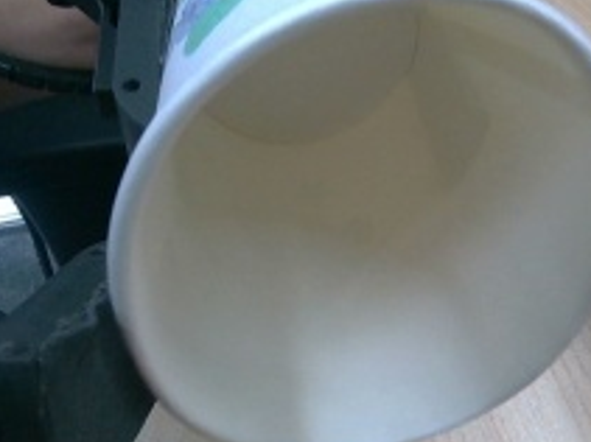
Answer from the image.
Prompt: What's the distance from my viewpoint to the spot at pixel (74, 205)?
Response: 431 mm

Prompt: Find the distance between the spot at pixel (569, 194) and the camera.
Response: 90 mm

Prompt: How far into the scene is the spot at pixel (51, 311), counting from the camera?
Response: 72 mm

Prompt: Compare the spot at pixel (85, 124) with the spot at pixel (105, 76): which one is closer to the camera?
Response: The spot at pixel (105, 76)

